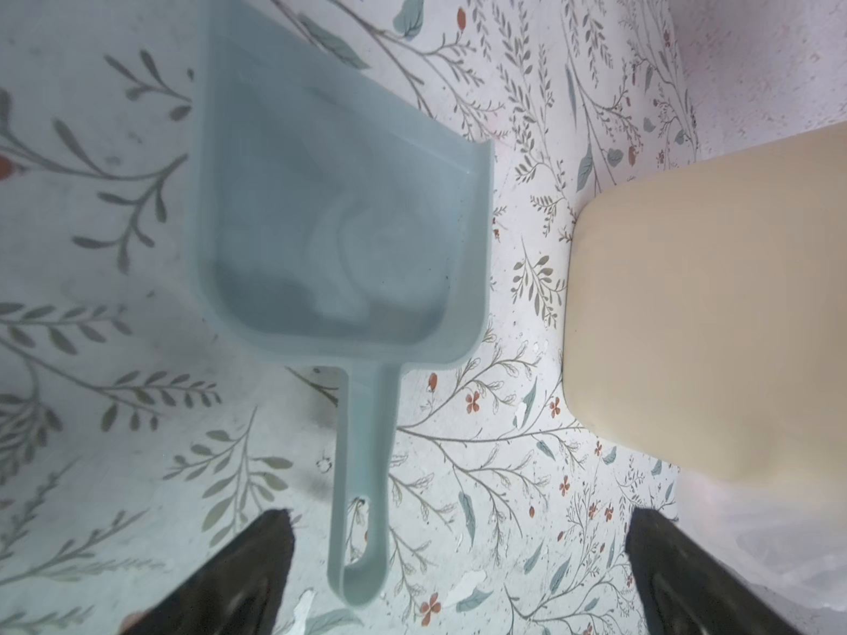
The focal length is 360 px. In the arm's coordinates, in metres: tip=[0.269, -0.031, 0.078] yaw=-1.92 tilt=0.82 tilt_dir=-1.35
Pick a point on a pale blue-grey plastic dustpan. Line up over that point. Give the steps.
Pale blue-grey plastic dustpan: pixel (342, 219)
Going straight down, the gripper lands at: (337, 449)
Gap right in the image ≈ 0.007 m
Gap up in the image ≈ 0.087 m
Image right, in the arm's axes = (cos(yaw), sin(yaw)) = (cos(-1.92), sin(-1.92)) = (-0.342, -0.940)
Image up, in the arm's axes = (-sin(yaw), cos(yaw)) = (0.940, -0.342)
Move = gap right × image right + gap up × image up = 0.007 × (-0.342, -0.940) + 0.087 × (0.940, -0.342) = (0.079, -0.036) m
New position = tip + move = (0.269, -0.031) + (0.079, -0.036) = (0.348, -0.067) m
Length of the move = √(0.079² + (-0.036)²) = 0.087 m
Already lined up (within 0.02 m)? 0.087 ≥ 0.02, so no
